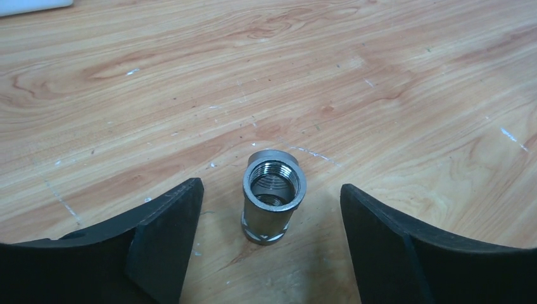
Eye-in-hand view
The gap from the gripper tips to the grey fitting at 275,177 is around 1 inch.
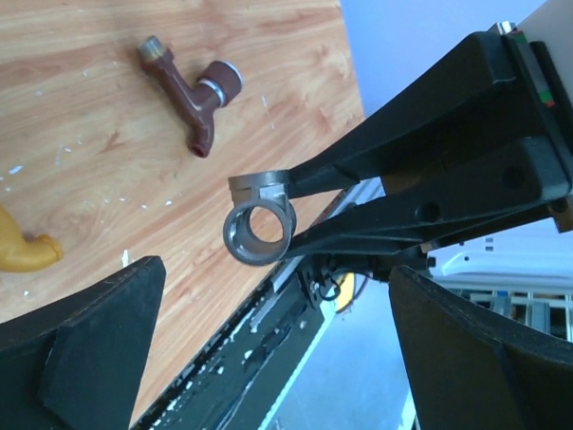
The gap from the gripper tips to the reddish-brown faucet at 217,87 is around 10 inches.
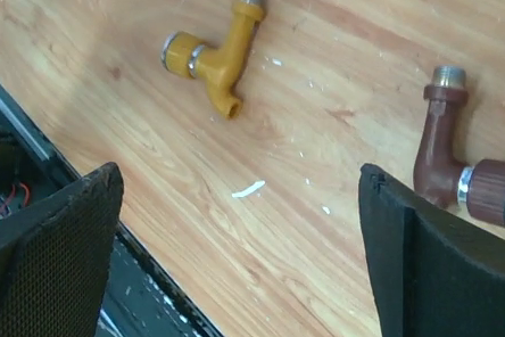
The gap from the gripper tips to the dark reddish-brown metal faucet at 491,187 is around 7 inches.
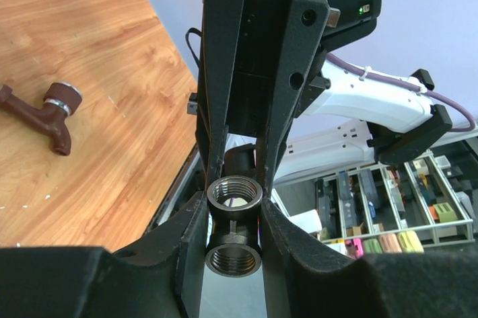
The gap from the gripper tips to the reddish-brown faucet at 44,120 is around 12 inches.
